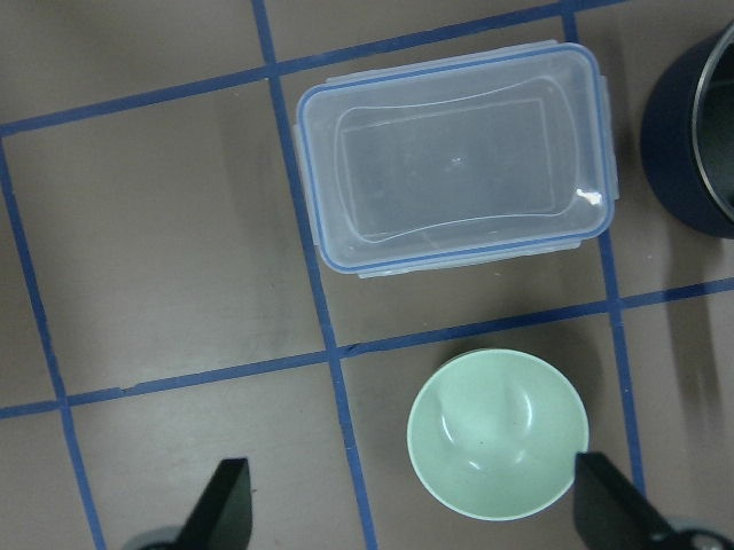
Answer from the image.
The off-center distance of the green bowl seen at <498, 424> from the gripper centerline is 0.097 metres to the right.
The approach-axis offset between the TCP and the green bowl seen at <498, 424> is 0.286 metres.
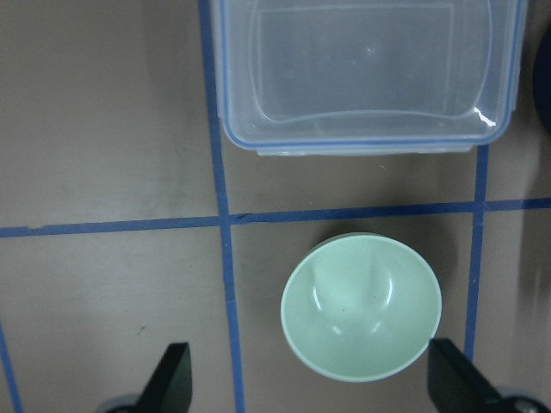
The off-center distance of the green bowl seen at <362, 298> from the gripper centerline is 0.072 metres to the right.
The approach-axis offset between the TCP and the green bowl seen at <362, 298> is 0.230 metres.
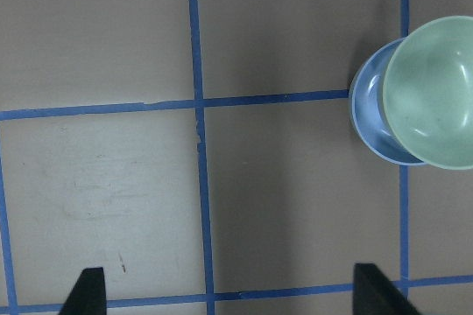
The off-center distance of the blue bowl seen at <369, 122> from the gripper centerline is 0.177 metres to the right.
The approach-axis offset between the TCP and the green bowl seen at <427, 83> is 0.309 metres.
